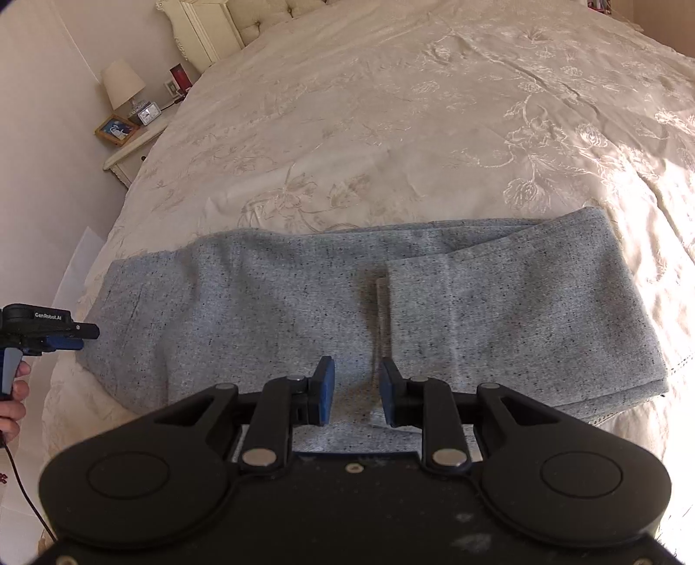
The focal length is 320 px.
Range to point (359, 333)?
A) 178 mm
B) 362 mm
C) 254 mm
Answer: C
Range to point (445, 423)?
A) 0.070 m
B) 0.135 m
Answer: A
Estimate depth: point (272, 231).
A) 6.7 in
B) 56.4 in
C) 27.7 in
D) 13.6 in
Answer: D
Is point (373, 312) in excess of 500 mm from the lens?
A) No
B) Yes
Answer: A
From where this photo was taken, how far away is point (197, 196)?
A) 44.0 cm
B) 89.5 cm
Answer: A
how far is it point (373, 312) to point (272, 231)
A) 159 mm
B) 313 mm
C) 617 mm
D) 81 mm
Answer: A
